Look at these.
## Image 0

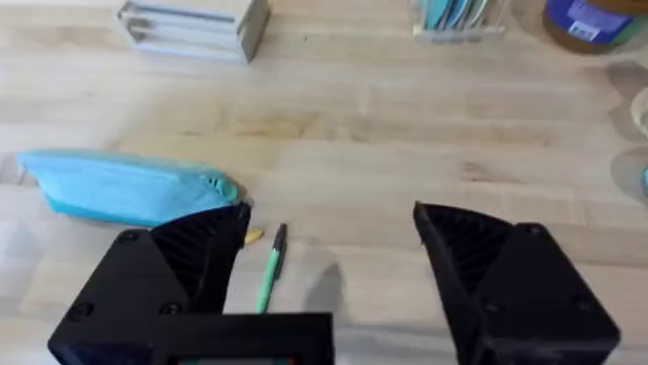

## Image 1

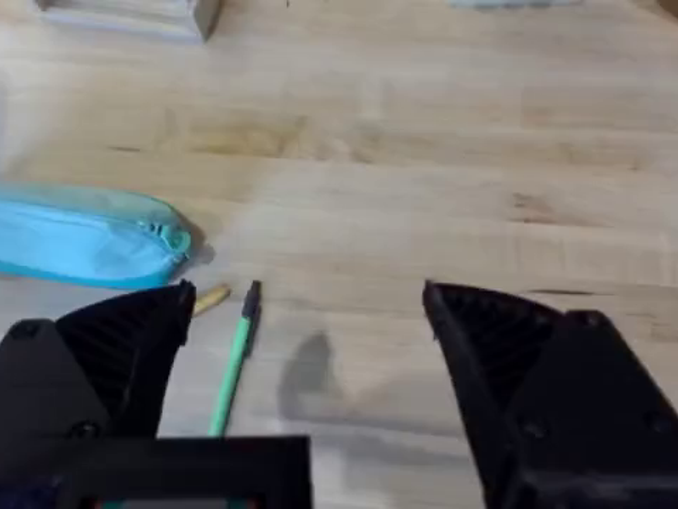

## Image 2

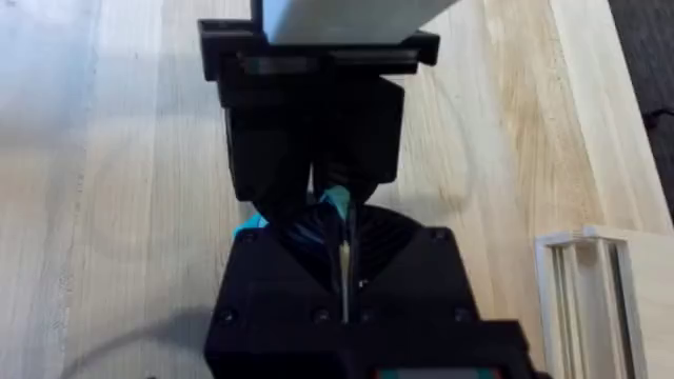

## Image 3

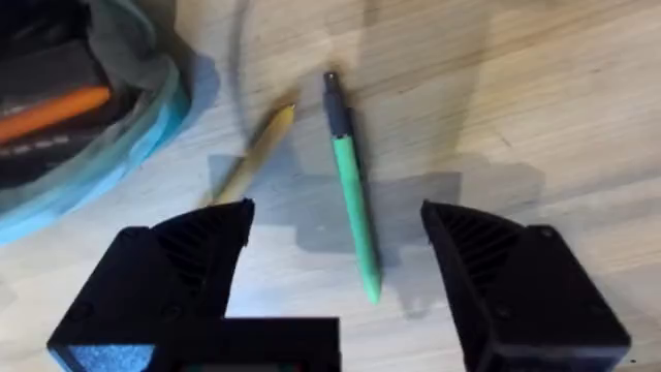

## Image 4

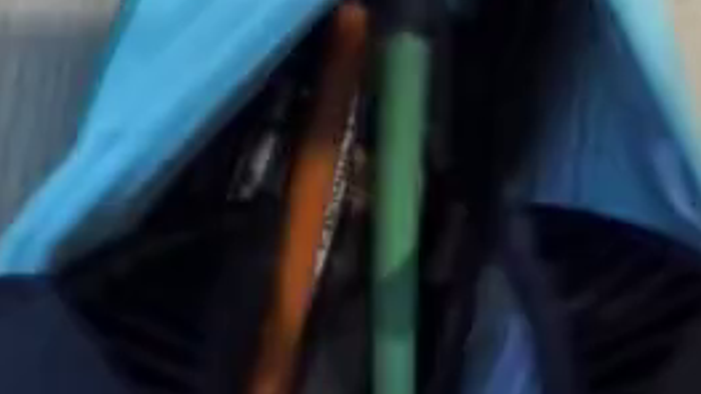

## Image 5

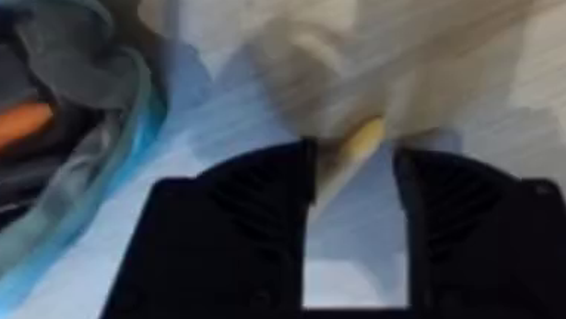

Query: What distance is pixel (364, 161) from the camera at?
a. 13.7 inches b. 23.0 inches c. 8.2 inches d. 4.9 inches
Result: c
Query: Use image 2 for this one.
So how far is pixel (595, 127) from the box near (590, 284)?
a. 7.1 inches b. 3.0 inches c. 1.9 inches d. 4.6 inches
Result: a
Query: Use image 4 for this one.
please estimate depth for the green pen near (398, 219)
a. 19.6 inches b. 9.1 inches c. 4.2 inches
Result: b
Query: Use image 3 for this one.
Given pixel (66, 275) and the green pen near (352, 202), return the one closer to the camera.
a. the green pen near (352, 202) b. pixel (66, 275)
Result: a
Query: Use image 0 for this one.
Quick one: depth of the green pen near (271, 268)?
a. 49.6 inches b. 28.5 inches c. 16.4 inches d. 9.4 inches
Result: c
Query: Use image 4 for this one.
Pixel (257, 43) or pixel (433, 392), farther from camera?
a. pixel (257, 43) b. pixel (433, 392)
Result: b
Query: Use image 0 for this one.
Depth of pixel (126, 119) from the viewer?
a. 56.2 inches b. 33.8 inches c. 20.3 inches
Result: c
